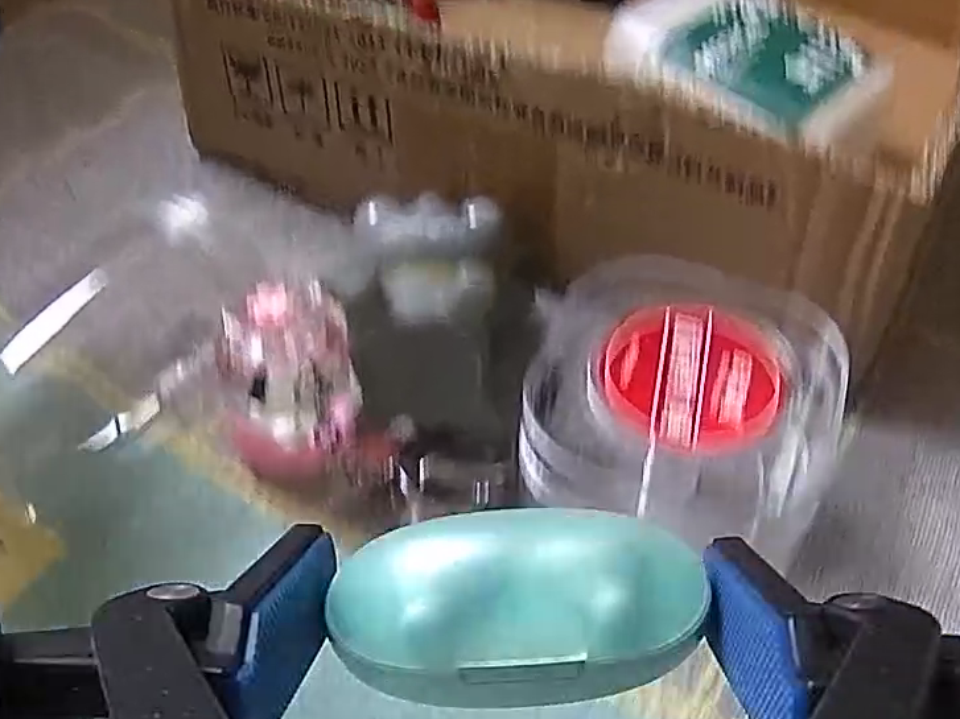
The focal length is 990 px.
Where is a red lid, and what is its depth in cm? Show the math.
Position in the image: (692, 404)
Edges: (601, 342), (781, 418)
Span in the image = sqrt((781 - 601)^2 + (418 - 342)^2) = 195 px
True span ≈ 4.6 cm
Distance = focal length * true span / span in the image = 990 * 4.6 / 195 = 23.4 cm
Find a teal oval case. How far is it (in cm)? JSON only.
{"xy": [514, 622], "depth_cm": 11.4}
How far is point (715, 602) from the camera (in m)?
0.121
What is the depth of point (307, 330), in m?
0.230
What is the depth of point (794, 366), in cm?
23.2
